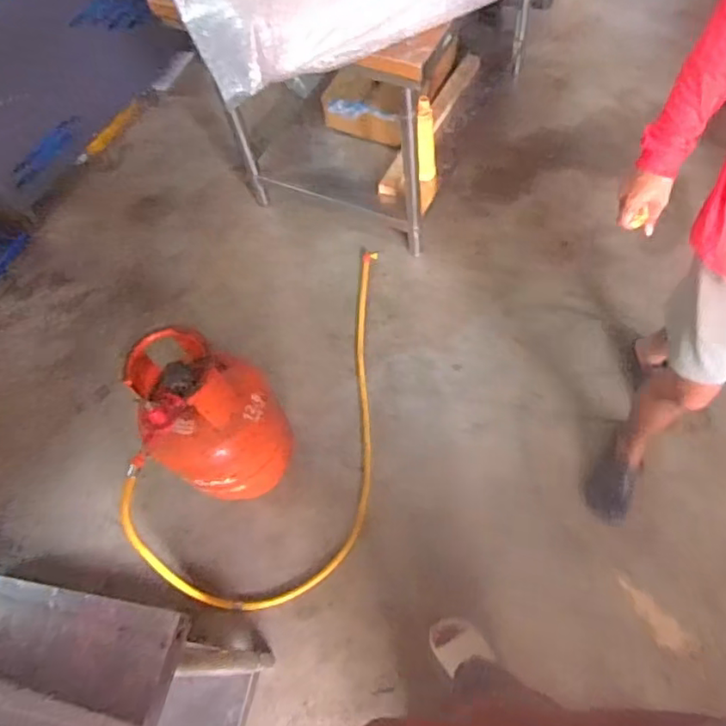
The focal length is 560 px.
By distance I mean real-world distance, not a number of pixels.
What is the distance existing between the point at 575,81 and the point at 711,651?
2.333 metres

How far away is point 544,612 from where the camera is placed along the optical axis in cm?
134.3

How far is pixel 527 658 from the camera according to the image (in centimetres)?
131.4

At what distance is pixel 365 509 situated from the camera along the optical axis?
5.354ft

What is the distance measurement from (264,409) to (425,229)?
3.355 feet

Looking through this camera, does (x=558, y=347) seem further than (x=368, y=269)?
No

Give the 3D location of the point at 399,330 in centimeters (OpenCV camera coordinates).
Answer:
(13.0, -10.6, 188.9)

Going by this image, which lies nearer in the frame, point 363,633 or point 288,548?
point 363,633

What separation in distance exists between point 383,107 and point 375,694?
1.861 m

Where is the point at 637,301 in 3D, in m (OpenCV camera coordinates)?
(0.979, -0.216, 1.916)

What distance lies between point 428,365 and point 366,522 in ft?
1.795

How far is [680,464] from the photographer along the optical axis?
1548mm

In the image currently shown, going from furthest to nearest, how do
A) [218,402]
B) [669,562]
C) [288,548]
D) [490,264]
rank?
[490,264], [288,548], [669,562], [218,402]

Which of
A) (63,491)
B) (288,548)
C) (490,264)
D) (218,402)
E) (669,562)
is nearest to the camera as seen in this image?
(218,402)

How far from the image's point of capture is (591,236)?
1966mm

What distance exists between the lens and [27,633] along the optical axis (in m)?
0.807

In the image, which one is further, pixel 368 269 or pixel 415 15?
pixel 368 269

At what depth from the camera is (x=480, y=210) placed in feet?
6.707

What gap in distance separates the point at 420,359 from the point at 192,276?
105.4cm

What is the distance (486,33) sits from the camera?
2.393 meters

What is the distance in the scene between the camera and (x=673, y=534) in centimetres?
146.8

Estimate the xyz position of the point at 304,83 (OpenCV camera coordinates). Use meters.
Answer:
(-0.244, -1.225, 2.523)

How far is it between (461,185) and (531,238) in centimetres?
32.3
